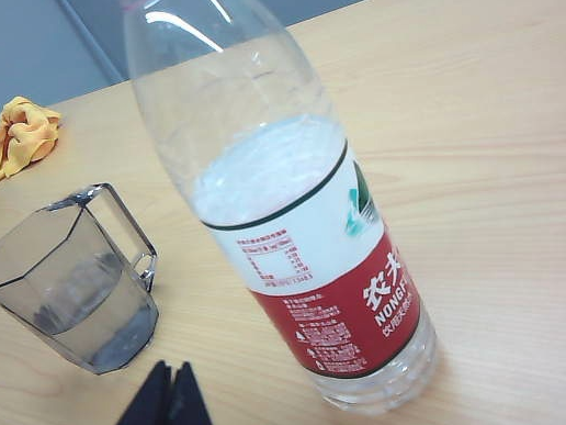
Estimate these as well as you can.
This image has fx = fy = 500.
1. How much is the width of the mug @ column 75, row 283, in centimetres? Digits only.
12.2
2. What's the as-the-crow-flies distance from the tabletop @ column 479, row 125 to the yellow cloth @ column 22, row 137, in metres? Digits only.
0.708
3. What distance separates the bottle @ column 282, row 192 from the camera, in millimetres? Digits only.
160
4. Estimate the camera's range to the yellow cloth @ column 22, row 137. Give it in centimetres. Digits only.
83.5
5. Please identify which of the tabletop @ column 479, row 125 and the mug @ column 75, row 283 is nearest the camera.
mug
